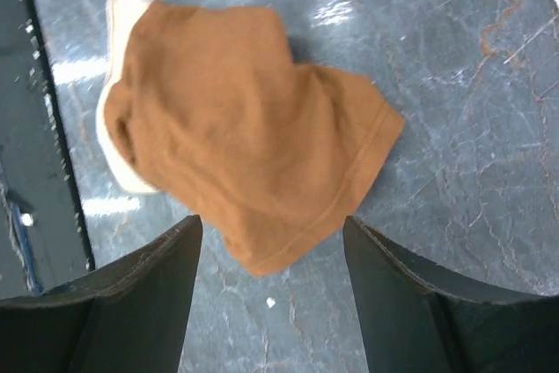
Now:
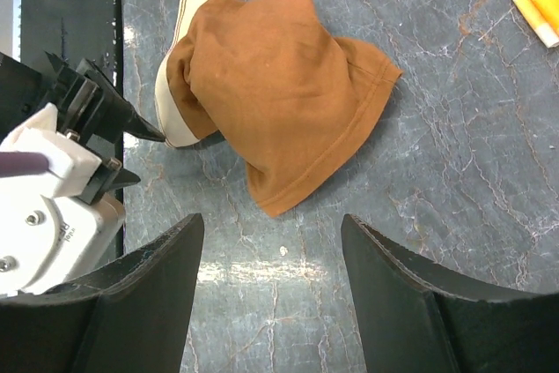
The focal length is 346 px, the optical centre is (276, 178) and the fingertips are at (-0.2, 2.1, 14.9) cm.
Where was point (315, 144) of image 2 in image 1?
[297, 220]
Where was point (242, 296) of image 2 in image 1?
[232, 342]
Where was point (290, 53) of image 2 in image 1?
[258, 118]
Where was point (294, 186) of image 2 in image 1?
[275, 258]
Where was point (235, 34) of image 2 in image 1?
[184, 80]
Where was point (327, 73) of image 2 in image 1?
[308, 129]
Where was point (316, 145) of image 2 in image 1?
[298, 222]
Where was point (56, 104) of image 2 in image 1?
out of view
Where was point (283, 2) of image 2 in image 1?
[243, 30]
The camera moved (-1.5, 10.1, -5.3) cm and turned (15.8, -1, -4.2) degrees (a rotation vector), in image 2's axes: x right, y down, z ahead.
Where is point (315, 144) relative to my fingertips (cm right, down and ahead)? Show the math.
Same point in image 1: (297, 220)
Lens distortion: small
Without the rotation = (297, 220) rotated by (-15.8, 1, 4.2) degrees = (298, 325)
Parallax in y = 325 - 144 = 181 px
Pixels from centre = 325 - 178 = 147 px
Depth = (focal length * move down - pixels from centre * move ahead) / parallax = (346 * 10.1 - 147 * (-5.3)) / 181 = (3494.6 - (-779.1)) / 181 = 4273.7 / 181 = 23.6 cm
Right of the camera = (x - centre x) * depth / focal length = (315 - 276) * 23.6 / 346 = 2.7 cm
Down from the camera = (y - centre y) * depth / focal length = (144 - 178) * 23.6 / 346 = -2.3 cm
Offset = (right, down, depth) - fingertips = (2.7, -2.3, 23.6) - (-0.2, 2.1, 14.9) = (2.9, -4.4, 8.7) cm
Would closing now pinch that exact spot? no
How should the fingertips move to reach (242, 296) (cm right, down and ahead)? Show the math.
Same point in image 1: (232, 342)
Lens distortion: small
Without the rotation = (232, 342) rotated by (-15.8, 1, 4.2) degrees = (212, 475)
Parallax in y = 475 - 296 = 179 px
Pixels from centre = 475 - 178 = 297 px
Depth = (focal length * move down - pixels from centre * move ahead) / parallax = (346 * 10.1 - 297 * (-5.3)) / 179 = (3494.6 - (-1574.1)) / 179 = 5068.7 / 179 = 28.3 cm
Right of the camera = (x - centre x) * depth / focal length = (242 - 276) * 28.3 / 346 = -2.8 cm
Down from the camera = (y - centre y) * depth / focal length = (296 - 178) * 28.3 / 346 = 9.7 cm
Offset = (right, down, depth) - fingertips = (-2.8, 9.7, 28.3) - (-0.2, 2.1, 14.9) = (-2.6, 7.6, 13.4) cm
Would closing now pinch that exact spot? no
